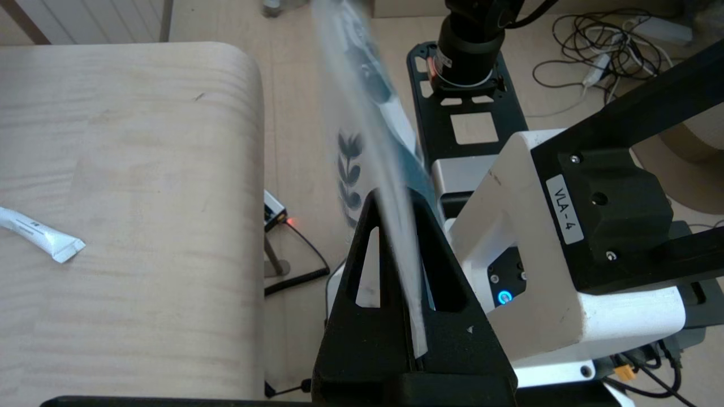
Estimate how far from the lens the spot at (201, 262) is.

26.4 centimetres

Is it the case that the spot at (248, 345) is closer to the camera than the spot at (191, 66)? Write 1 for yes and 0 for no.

1

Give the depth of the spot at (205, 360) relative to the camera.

23.7 centimetres

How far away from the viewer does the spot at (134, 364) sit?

23.0 centimetres

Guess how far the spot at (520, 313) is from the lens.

26.4 centimetres

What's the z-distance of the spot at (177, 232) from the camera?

27.2 centimetres

